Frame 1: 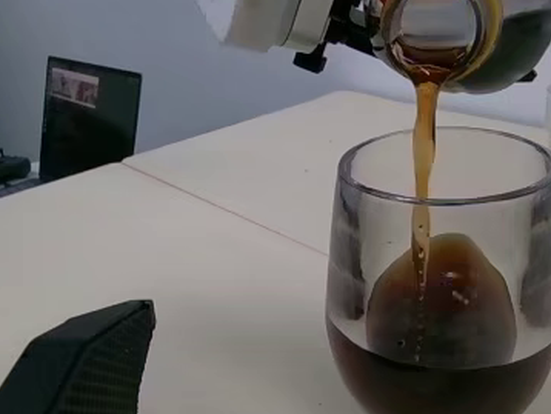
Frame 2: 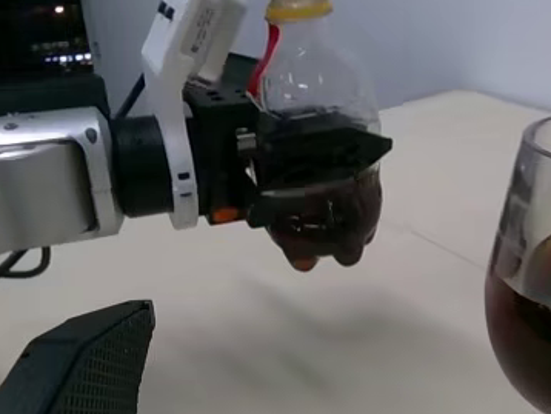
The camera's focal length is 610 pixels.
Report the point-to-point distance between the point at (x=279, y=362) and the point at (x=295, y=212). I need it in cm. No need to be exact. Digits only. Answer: 9
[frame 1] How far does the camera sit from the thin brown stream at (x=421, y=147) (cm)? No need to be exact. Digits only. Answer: 18
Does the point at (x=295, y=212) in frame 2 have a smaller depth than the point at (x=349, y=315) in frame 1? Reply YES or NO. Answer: NO.
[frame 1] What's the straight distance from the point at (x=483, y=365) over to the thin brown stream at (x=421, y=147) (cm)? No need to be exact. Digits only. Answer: 6
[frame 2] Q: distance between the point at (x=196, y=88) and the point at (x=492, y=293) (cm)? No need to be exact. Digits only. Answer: 17
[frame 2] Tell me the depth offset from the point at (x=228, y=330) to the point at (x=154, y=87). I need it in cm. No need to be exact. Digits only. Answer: -11
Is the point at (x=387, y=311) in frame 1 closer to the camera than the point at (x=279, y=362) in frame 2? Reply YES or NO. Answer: YES.
